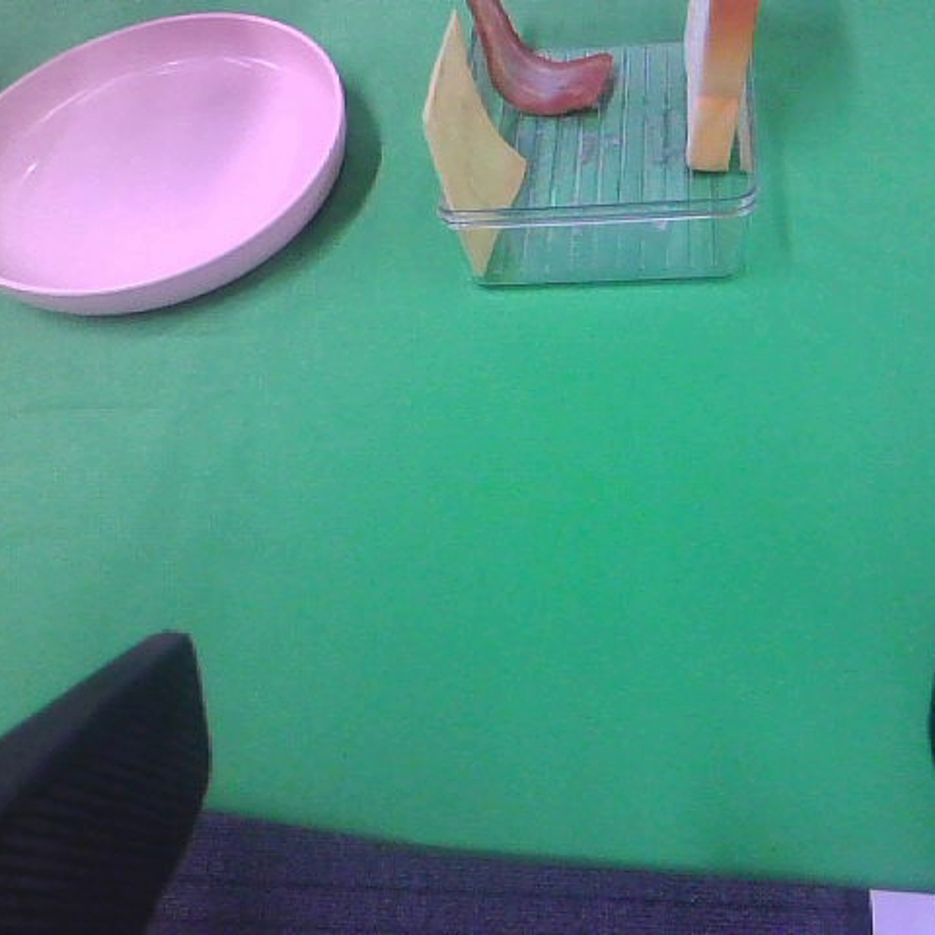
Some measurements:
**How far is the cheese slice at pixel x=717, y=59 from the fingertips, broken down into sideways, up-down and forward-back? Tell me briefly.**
7.6 cm to the right, 7.2 cm up and 33.5 cm forward in the hand's frame.

